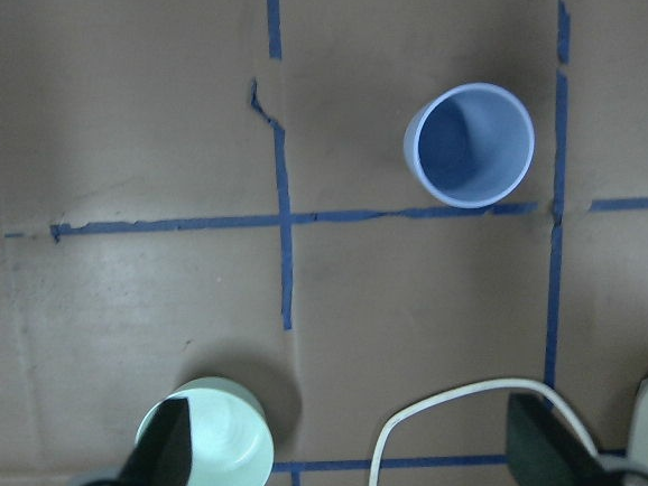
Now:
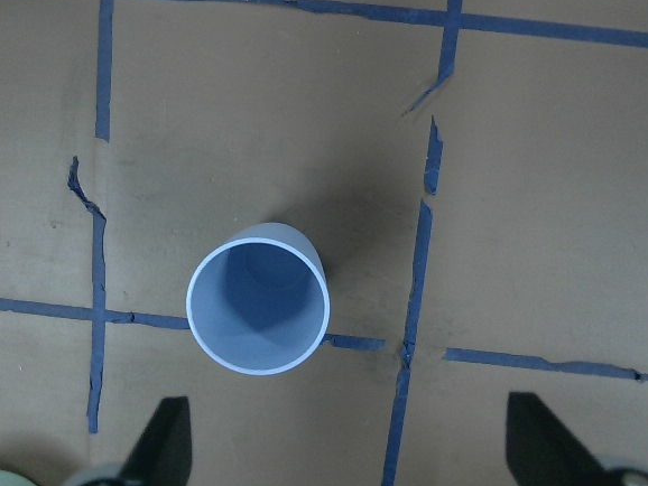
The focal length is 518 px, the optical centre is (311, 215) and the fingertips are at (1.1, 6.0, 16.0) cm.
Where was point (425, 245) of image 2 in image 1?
[564, 111]
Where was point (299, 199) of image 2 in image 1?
[451, 86]
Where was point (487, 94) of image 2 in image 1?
out of view
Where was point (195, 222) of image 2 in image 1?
[363, 120]
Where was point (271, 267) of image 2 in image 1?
[433, 150]
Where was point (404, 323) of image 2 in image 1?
[552, 183]
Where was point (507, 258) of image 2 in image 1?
[635, 111]
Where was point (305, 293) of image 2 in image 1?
[465, 170]
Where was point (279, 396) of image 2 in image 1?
[450, 269]
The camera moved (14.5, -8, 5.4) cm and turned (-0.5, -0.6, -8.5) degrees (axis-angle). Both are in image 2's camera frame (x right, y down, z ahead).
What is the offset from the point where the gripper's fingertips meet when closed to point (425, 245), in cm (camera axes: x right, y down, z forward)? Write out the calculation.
Match in image 1: (564, 111)
Lens distortion: small
Without the rotation = (564, 111) rotated by (0.5, 0.6, 8.5) degrees = (584, 145)
Disparity in x = 584 - 425 = 159 px
Pixels from centre = 584 - 311 = 273 px
Depth = (focal length * move right - pixels from centre * move ahead) / disparity = (518 * 14.5 - 273 * 5.4) / 159 = (7511 - 1474.2) / 159 = 6036.8 / 159 = 38.0 cm
Right of the camera = (x - centre x) * depth / focal length = (425 - 311) * 38.0 / 518 = 8.4 cm
Down from the camera = (y - centre y) * depth / focal length = (245 - 215) * 38.0 / 518 = 2.2 cm
From the fingertips = (right, down, depth) - fingertips = (8.4, 2.2, 38.0) - (1.1, 6.0, 16.0) = (7.3, -3.8, 22.0) cm
Between the fingers? no
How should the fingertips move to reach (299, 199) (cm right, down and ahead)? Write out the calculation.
Match in image 1: (451, 86)
Lens distortion: small
Without the rotation = (451, 86) rotated by (0.5, 0.6, 8.5) degrees = (475, 103)
Disparity in x = 475 - 299 = 176 px
Pixels from centre = 475 - 311 = 164 px
Depth = (focal length * move right - pixels from centre * move ahead) / disparity = (518 * 14.5 - 164 * 5.4) / 176 = (7511 - 885.6) / 176 = 6625.4 / 176 = 37.6 cm
Right of the camera = (x - centre x) * depth / focal length = (299 - 311) * 37.6 / 518 = -0.9 cm
Down from the camera = (y - centre y) * depth / focal length = (199 - 215) * 37.6 / 518 = -1.2 cm
From the fingertips = (right, down, depth) - fingertips = (-0.9, -1.2, 37.6) - (1.1, 6.0, 16.0) = (-2.0, -7.2, 21.6) cm
Between the fingers? no
